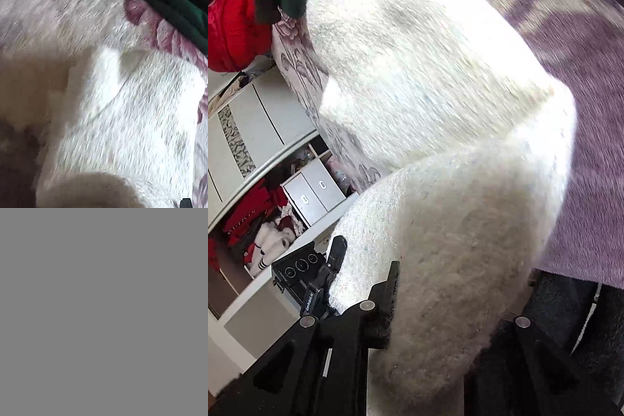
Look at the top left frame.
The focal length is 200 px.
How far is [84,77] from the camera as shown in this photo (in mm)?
174

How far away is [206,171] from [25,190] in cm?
27.3

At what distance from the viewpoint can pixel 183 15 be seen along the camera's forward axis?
390 millimetres

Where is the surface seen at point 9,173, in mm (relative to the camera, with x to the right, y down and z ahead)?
(-125, 76, 226)

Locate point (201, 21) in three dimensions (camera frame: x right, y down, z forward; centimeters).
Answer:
(19.8, -19.5, 39.1)

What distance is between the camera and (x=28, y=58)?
272 millimetres

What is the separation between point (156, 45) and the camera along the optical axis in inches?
13.95

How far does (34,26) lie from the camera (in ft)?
0.97

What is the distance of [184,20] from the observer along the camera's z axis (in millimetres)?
396

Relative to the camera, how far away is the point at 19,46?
0.902 feet

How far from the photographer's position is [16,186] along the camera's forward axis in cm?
22.5

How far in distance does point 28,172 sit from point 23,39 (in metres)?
0.19

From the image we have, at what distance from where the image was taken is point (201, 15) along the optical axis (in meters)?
0.39

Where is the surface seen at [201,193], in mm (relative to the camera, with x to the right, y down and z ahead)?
(146, 136, 260)
